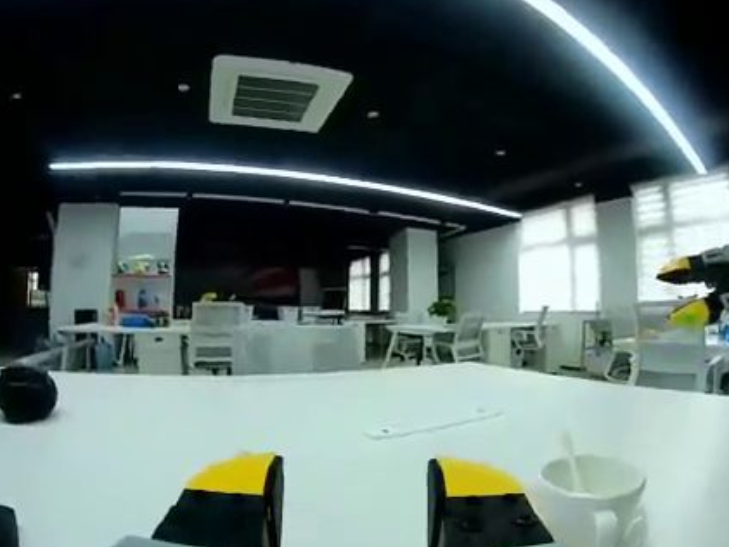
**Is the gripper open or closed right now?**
It is open.

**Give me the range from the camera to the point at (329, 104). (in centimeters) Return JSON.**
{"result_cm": 258}

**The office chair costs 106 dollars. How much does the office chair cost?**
106 dollars

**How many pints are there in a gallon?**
There are 8 pints in a gallon.

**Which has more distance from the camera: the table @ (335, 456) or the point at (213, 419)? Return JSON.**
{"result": "point at (213, 419)"}

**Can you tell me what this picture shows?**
A robot gripper with black and yellow fingers is over a white table with a white mug on it, in an office with desks, chairs, bright windows and a black ceiling.

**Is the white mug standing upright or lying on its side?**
The white mug is standing upright.

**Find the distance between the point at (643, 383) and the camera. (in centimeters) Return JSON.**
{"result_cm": 153}

